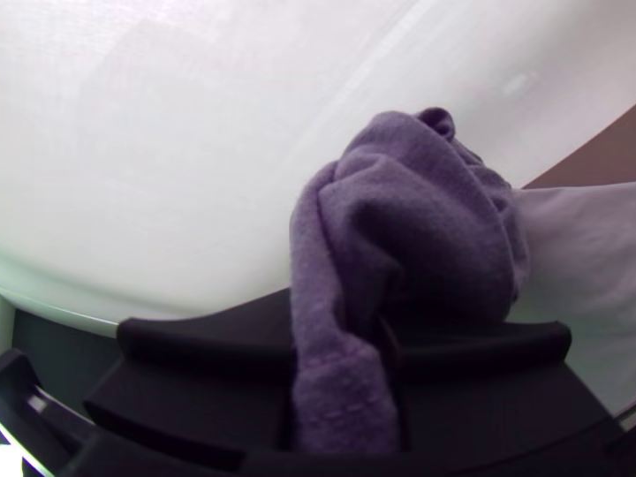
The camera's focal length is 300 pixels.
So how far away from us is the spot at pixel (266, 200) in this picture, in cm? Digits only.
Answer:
41.9
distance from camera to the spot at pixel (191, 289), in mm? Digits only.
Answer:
707
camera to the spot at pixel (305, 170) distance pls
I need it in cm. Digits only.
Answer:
37.1
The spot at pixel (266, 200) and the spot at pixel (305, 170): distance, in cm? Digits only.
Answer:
8.0
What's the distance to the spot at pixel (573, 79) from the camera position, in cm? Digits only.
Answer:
23.2
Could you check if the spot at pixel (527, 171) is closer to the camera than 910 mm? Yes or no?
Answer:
yes
